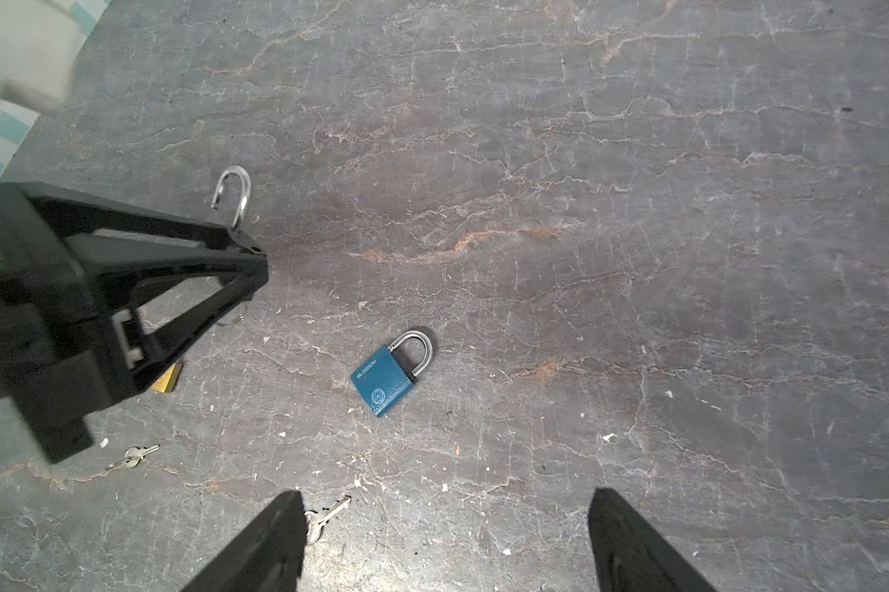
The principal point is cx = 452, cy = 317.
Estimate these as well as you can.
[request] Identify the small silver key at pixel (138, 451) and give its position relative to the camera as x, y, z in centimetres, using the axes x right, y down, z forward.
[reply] -26.1, 11.1, 30.6
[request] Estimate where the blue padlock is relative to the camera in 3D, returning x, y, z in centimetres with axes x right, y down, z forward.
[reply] -5.0, 4.7, 26.4
